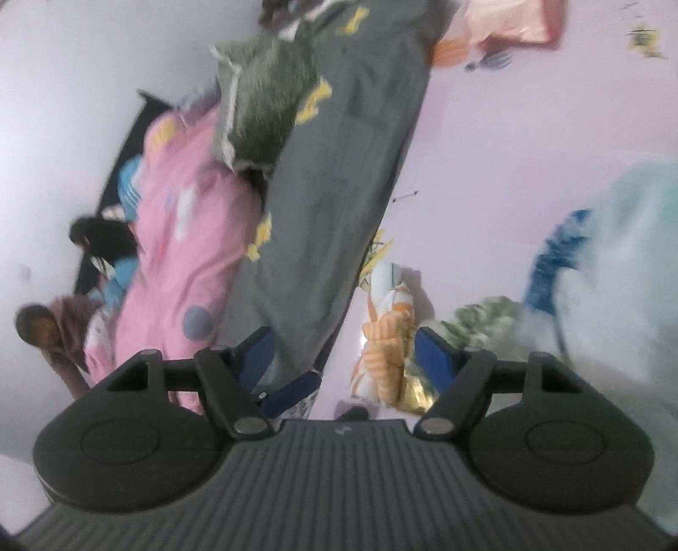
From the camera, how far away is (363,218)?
33.6 cm

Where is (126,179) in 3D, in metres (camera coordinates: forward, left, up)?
(1.115, 0.952, 0.365)

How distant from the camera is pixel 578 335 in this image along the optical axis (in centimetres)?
12.5

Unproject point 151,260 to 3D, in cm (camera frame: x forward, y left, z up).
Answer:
(61.4, 42.9, 0.6)

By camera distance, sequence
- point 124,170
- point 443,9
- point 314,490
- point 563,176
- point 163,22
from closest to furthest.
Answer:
point 314,490, point 563,176, point 443,9, point 124,170, point 163,22

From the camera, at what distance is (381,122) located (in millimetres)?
341

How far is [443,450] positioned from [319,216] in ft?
1.034

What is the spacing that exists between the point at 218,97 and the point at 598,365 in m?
0.880

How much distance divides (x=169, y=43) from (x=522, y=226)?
2.557 meters

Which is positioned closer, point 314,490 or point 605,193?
point 314,490

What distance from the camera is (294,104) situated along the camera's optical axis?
49.6 centimetres

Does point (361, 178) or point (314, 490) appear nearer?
point (314, 490)

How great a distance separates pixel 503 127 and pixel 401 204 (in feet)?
0.450

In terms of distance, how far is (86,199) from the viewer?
1.601 m

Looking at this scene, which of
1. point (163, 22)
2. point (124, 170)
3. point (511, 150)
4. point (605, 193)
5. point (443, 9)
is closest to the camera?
point (605, 193)

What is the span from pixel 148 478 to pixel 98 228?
1.700 metres

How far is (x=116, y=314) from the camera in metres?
1.116

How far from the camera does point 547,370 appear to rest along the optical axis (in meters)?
0.072

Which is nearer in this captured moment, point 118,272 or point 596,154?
point 596,154

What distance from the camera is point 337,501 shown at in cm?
3.9

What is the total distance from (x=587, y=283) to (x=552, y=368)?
89 millimetres

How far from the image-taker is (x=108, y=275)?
1557mm

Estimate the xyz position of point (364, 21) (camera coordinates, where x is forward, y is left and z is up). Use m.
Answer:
(0.381, -0.030, 0.366)
